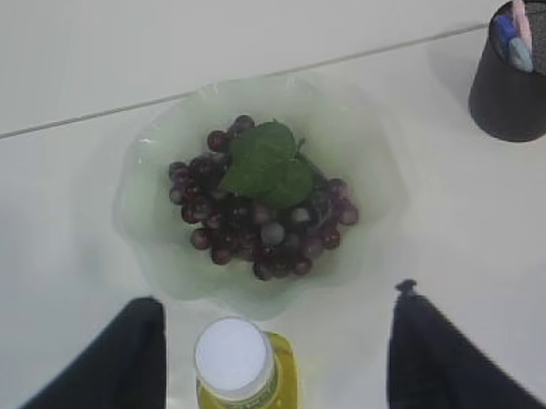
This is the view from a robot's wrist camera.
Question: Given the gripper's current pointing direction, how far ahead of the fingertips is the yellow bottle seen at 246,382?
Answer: 188 millimeters

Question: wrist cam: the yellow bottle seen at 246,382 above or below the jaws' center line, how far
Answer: Down: 156 millimeters

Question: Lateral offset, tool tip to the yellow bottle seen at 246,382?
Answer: Left: 12 millimeters

